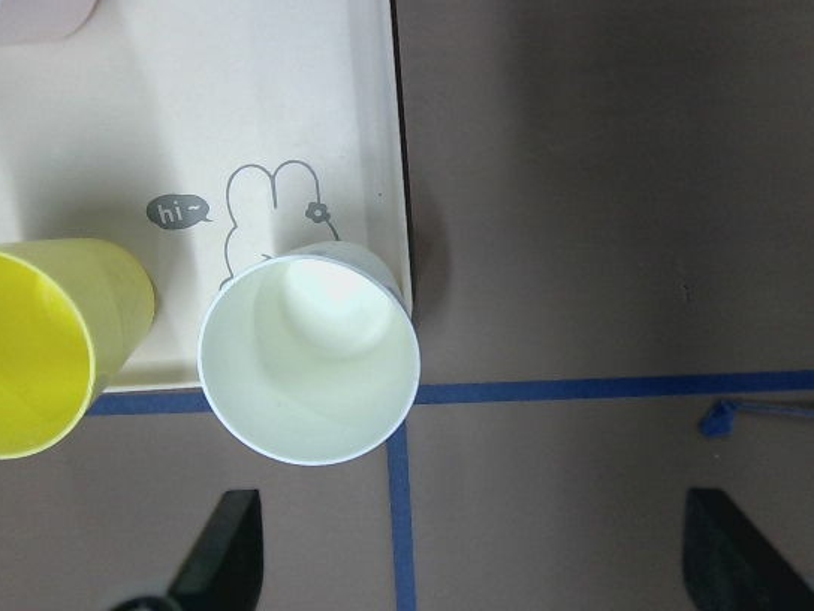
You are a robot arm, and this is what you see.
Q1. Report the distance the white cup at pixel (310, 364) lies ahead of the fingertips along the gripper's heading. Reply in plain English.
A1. The white cup at pixel (310, 364) lies ahead of the gripper tips, along the gripper axis, by 15.2 cm.

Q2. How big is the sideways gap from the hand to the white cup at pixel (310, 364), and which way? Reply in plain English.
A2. Laterally, the white cup at pixel (310, 364) lies away from the gripper tips by 6.6 cm left.

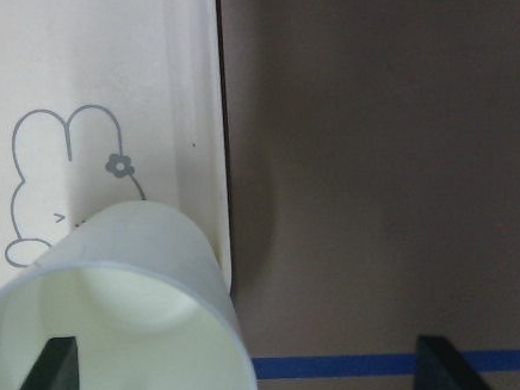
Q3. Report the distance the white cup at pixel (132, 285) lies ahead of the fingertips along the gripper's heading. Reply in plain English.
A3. The white cup at pixel (132, 285) lies ahead of the gripper tips, along the gripper axis, by 6.3 cm.

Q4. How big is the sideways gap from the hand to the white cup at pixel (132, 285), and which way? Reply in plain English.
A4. Laterally, the white cup at pixel (132, 285) lies away from the gripper tips by 4.4 cm left.

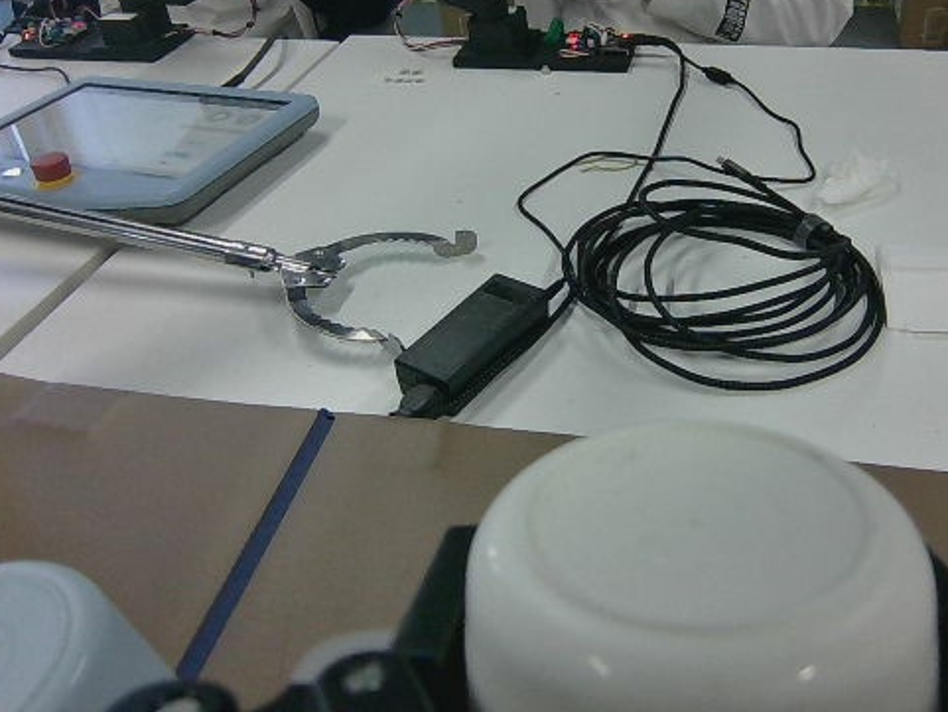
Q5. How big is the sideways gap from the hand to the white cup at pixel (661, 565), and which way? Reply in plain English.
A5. Laterally, the white cup at pixel (661, 565) lies away from the gripper tips by 0.6 cm left.

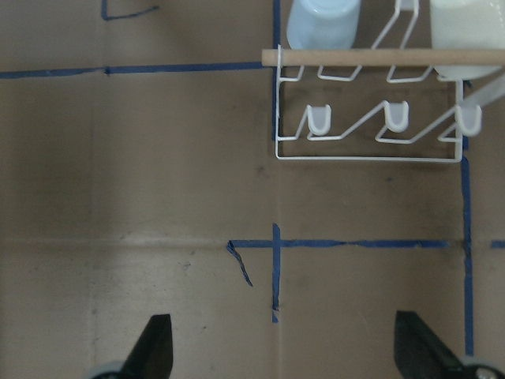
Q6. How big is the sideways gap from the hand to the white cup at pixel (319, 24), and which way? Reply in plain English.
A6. Laterally, the white cup at pixel (319, 24) lies away from the gripper tips by 4.8 cm right.

